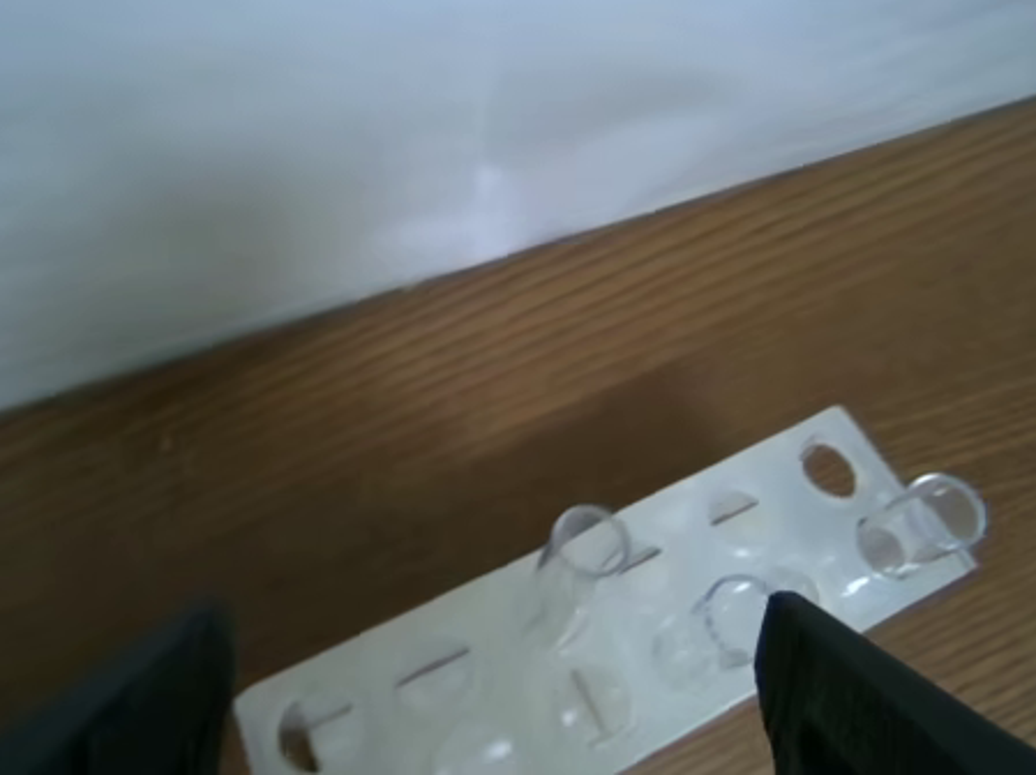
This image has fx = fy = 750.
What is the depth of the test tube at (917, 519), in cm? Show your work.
Actual size ≈ 1.7 cm
Endpoints: (905, 491), (935, 558)
Size in the image = √((935 − 905)² + (558 − 491)²) = 73 px
Depth = focal length × actual size / size in the image = 750 × 1.7 / 73 = 17.5 cm
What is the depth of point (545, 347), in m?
0.322
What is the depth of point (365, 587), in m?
0.272
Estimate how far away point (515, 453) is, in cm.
29.9
